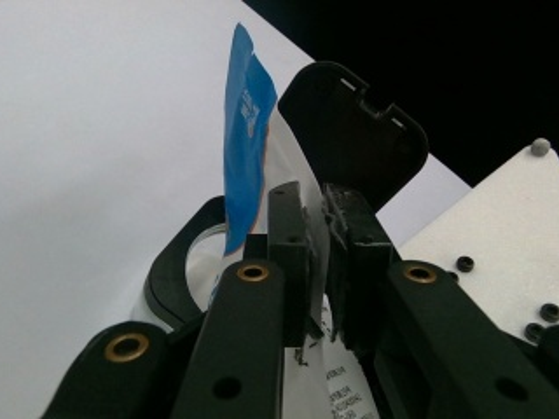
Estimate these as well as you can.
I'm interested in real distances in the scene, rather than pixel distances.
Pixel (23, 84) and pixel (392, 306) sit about 32 cm from each other.
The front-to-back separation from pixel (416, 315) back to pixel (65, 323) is 15 cm.
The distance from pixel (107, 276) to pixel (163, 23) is 28 cm.
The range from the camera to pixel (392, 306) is 7 cm.
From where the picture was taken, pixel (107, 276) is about 23 cm away.
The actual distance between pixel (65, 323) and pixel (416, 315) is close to 21 cm.
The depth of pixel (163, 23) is 39 cm.
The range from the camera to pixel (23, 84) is 28 cm.
